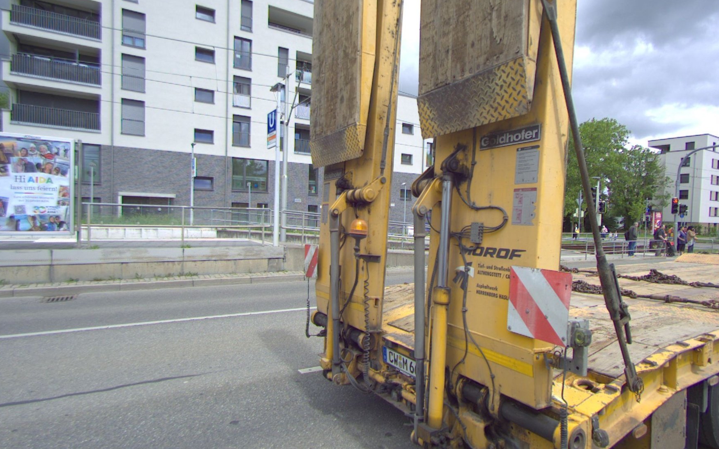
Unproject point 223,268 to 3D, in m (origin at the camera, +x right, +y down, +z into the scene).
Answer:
(-3.26, 1.01, 9.69)

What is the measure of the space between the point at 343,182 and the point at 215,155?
29.9 meters

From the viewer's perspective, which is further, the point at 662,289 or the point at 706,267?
the point at 706,267

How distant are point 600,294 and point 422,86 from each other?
2.48m

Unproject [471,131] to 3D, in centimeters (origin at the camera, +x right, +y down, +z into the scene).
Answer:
(56, -44, 202)

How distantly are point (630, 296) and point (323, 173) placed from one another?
2.68m

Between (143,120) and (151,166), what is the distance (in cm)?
306

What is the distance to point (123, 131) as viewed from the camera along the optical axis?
27.4m

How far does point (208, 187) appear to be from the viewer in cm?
3036

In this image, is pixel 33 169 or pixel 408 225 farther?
pixel 33 169

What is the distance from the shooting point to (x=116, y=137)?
89.3 ft

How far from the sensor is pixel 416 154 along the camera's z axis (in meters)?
2.33

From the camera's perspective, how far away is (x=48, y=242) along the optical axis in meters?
8.08

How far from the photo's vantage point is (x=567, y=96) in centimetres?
172

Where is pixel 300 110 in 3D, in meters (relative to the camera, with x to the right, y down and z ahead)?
(-0.50, -0.94, 3.46)

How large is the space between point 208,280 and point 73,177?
3.34m

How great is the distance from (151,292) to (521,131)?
24.8 feet

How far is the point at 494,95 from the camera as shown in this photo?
1.76 metres

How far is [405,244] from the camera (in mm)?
2133

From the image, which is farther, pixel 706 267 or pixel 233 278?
pixel 233 278

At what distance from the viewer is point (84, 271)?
8.28m

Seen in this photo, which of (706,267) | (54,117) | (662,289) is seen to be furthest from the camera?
(54,117)

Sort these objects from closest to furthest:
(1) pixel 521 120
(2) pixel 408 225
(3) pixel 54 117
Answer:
(1) pixel 521 120
(2) pixel 408 225
(3) pixel 54 117
